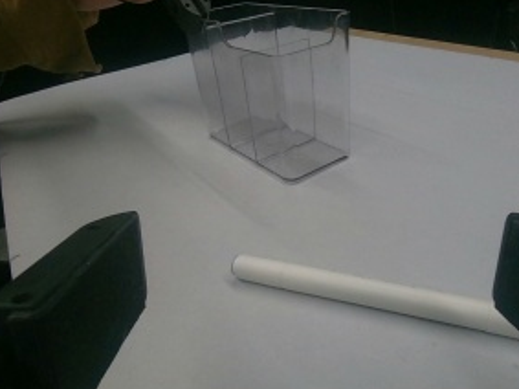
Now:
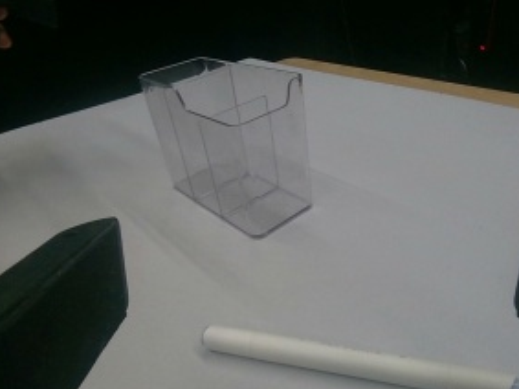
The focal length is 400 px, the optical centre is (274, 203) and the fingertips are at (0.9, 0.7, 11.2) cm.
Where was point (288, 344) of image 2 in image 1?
[319, 274]
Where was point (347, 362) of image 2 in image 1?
[379, 294]
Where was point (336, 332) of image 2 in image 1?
[368, 269]
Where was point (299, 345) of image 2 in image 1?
[331, 276]
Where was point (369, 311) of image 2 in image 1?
[403, 252]
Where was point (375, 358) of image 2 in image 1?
[408, 291]
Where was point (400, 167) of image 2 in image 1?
[445, 124]
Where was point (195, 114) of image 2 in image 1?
[236, 48]
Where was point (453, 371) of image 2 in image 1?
[492, 307]
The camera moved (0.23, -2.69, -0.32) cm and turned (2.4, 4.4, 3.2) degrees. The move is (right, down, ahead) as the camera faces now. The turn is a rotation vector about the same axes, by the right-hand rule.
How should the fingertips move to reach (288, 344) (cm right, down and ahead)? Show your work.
Match in image 1: (319, 274)
Lens distortion: small
Corrected for the turn = (319, 274) rotated by (-2.4, -4.4, -3.2) degrees = (293, 289)
Shift in y = 289 - 344 = -55 px
Pixels from centre = 289 - 203 = 86 px
Depth = (focal length × move down - pixels from centre × move ahead) / shift = (400 × (-2.69) - 86 × (-0.32)) / (-55) = (-1076 - (-27.52)) / (-55) = -1048.48 / (-55) = 19.1 cm
Right of the camera = (x - centre x) × depth / focal length = (288 - 274) × 19.1 / 400 = 0.7 cm
Down from the camera = (y - centre y) × depth / focal length = (344 - 203) × 19.1 / 400 = 6.7 cm
From the fingertips = (right, down, depth) - fingertips = (0.7, 6.7, 19.1) - (0.9, 0.7, 11.2) = (-0.2, 6.0, 7.9) cm
Between the fingers? no
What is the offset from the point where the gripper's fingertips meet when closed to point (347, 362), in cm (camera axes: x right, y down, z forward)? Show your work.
Match in image 1: (379, 294)
Lens distortion: small
Corrected for the turn = (379, 294) rotated by (-2.4, -4.4, -3.2) degrees = (353, 305)
Shift in y = 305 - 362 = -57 px
Pixels from centre = 305 - 203 = 102 px
Depth = (focal length × move down - pixels from centre × move ahead) / shift = (400 × (-2.69) - 102 × (-0.32)) / (-57) = (-1076 - (-32.64)) / (-57) = -1043.36 / (-57) = 18.3 cm
Right of the camera = (x - centre x) × depth / focal length = (347 - 274) × 18.3 / 400 = 3.3 cm
Down from the camera = (y - centre y) × depth / focal length = (362 - 203) × 18.3 / 400 = 7.3 cm
From the fingertips = (right, down, depth) - fingertips = (3.3, 7.3, 18.3) - (0.9, 0.7, 11.2) = (2.4, 6.6, 7.1) cm
Between the fingers? no
